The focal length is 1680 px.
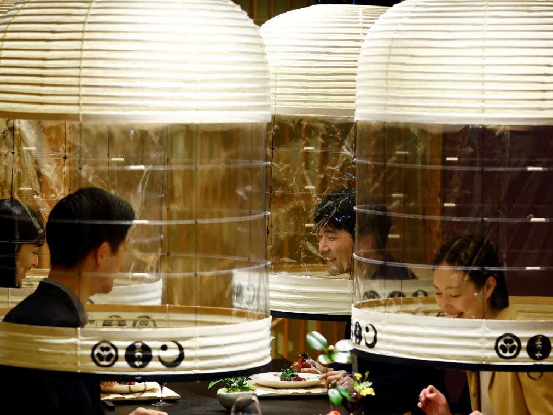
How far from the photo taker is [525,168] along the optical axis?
5012mm

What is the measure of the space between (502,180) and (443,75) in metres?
0.77

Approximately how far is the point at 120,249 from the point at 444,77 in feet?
3.15

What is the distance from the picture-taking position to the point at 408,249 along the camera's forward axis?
212 inches

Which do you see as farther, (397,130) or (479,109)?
(397,130)

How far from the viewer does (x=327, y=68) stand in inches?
262

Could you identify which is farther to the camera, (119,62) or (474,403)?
(474,403)

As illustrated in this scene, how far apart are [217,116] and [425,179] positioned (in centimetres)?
151

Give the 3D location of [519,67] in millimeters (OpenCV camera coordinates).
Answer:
(626, -360, 4321)

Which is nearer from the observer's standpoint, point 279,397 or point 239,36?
point 239,36

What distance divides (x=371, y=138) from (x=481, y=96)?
108 centimetres

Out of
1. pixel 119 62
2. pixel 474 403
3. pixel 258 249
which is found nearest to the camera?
pixel 119 62

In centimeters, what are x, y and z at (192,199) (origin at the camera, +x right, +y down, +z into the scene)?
(-23, -2, 459)

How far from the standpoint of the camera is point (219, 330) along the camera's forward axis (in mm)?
4237

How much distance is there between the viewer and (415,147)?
17.0 ft

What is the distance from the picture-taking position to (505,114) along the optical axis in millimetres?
4309

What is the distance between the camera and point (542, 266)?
528 cm

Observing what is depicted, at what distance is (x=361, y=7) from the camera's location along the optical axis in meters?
6.85

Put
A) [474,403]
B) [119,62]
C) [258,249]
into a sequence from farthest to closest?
1. [474,403]
2. [258,249]
3. [119,62]

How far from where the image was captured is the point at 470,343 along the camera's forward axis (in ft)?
14.6

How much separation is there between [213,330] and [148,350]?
19 cm

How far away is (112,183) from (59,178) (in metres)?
1.31

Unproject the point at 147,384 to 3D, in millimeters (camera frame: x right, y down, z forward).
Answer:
(-504, 693, 6567)
